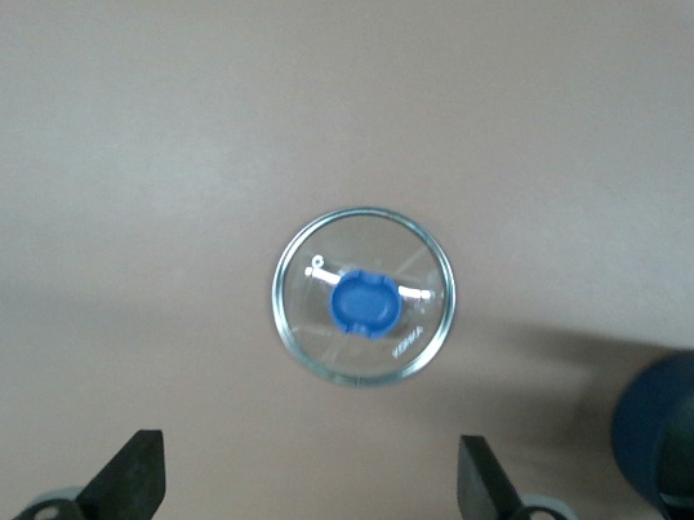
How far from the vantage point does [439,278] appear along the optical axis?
0.47 meters

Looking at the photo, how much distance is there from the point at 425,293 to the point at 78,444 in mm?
374

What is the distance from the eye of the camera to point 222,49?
0.47 meters

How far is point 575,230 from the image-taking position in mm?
469

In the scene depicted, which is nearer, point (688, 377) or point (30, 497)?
point (688, 377)

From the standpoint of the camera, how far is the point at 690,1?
0.46 meters

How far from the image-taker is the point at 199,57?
473mm

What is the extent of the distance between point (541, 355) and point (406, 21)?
13.28 inches

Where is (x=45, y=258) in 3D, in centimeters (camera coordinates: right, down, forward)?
(-29.4, -0.1, 48.2)

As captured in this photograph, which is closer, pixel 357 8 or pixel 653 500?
pixel 653 500

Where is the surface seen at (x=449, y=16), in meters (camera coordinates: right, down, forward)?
(0.095, -0.225, 0.467)

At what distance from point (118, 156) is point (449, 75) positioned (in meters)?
0.32

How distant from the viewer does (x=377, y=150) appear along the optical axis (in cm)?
47.2

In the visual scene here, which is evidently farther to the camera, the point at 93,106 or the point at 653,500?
the point at 93,106

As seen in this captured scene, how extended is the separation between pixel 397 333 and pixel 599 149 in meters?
0.25

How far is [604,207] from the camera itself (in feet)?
1.53

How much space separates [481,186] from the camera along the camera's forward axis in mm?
470

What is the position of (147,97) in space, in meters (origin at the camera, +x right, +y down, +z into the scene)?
(-0.189, -0.154, 0.475)

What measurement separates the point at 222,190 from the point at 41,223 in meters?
0.18

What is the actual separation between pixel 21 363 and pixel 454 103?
49.0cm

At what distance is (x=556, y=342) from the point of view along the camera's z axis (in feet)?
1.55
